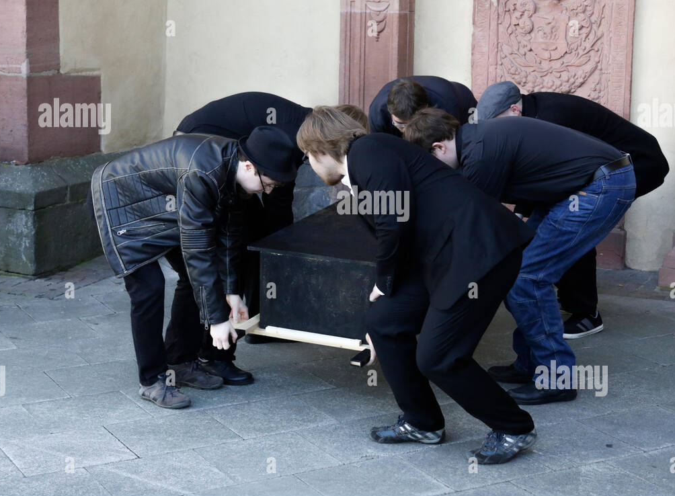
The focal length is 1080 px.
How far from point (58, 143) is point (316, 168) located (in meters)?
3.59

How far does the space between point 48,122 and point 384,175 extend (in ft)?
12.9

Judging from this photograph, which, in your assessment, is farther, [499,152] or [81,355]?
[81,355]

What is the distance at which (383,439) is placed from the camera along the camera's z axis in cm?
424

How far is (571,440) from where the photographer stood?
429 centimetres

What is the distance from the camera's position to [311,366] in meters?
5.22

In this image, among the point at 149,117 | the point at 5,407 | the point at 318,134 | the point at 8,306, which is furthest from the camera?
the point at 149,117

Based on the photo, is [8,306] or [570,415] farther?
[8,306]

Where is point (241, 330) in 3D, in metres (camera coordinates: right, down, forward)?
(-0.42, 0.36, 4.83)

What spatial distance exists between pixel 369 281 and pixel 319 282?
226 millimetres

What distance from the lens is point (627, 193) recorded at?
184 inches

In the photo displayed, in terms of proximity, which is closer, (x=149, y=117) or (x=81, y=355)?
(x=81, y=355)

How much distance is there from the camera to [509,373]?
5011 millimetres

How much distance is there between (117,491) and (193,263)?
0.95m

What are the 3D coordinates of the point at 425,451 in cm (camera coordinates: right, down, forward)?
(34, 78, 417)

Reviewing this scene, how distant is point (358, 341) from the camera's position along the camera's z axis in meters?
4.33

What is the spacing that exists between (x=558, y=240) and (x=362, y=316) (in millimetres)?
962

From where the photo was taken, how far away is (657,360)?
5302 mm

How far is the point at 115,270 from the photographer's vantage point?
4.48 meters

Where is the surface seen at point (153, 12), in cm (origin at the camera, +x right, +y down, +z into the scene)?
(-134, -172, 796)

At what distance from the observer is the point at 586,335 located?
574cm

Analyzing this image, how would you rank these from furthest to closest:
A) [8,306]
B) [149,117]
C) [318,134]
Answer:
[149,117] → [8,306] → [318,134]

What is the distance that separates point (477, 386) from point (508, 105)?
5.49 ft
